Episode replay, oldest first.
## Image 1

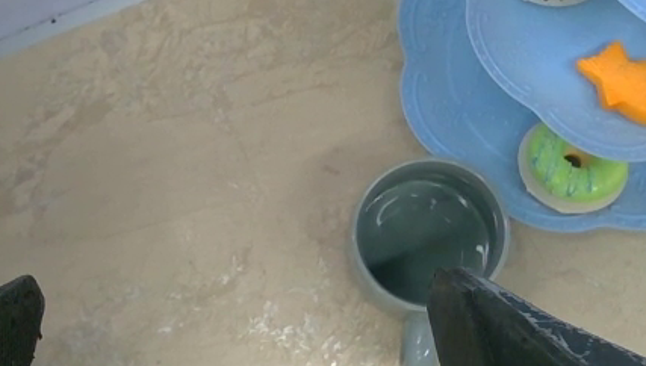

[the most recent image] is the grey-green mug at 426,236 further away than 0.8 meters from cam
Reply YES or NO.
NO
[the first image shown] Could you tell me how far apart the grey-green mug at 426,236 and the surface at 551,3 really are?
~0.169 meters
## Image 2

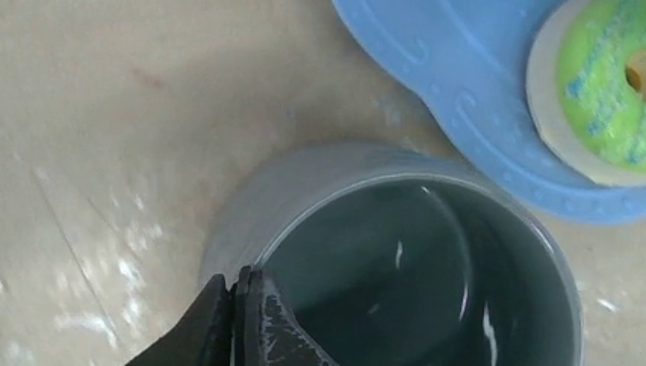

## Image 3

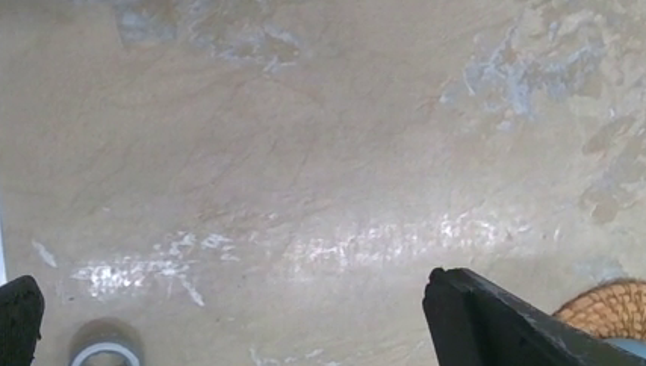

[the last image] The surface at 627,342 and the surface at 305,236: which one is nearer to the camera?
The surface at 305,236
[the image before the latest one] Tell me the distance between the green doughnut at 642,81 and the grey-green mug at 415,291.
~0.098 meters
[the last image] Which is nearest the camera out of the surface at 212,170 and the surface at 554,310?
The surface at 212,170
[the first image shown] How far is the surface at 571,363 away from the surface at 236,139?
~0.414 meters
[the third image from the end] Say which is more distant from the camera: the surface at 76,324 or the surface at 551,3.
The surface at 76,324
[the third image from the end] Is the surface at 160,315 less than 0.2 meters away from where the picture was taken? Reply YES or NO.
NO
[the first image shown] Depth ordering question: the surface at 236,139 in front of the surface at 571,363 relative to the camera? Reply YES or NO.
NO
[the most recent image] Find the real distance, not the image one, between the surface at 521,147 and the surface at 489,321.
~0.204 meters
